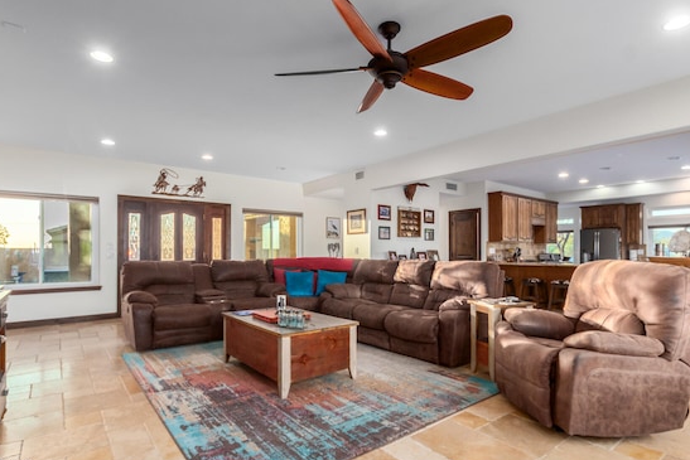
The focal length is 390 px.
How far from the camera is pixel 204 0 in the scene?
89.7 inches

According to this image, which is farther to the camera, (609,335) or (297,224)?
(297,224)

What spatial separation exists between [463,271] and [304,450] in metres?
2.63

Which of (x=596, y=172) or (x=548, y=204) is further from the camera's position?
(x=548, y=204)

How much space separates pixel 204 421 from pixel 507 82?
354cm

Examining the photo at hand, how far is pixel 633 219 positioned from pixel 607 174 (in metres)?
2.25

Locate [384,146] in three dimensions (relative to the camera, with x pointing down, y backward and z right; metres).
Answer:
(-1.18, -5.52, 0.55)

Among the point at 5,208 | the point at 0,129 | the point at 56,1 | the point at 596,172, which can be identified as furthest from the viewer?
the point at 596,172

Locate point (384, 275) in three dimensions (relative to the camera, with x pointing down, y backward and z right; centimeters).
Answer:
(59, -514, 51)

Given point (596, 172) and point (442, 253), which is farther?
point (442, 253)

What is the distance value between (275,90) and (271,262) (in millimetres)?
3110

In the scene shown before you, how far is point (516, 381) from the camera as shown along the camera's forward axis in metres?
2.59

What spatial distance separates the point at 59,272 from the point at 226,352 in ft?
12.7

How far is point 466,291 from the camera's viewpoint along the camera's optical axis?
411cm

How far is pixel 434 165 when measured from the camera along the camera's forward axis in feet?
18.4

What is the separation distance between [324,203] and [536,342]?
6284 mm

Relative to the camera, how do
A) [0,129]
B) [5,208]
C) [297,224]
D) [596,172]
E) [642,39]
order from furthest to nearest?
1. [297,224]
2. [596,172]
3. [5,208]
4. [0,129]
5. [642,39]

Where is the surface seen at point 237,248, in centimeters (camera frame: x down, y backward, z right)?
(35, -739, -201)

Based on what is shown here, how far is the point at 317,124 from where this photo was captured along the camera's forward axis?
14.8 feet

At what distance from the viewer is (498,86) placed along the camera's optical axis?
11.5 ft

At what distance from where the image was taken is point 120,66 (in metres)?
3.09

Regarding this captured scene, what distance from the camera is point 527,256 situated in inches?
354

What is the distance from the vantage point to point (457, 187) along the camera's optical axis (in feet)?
27.0
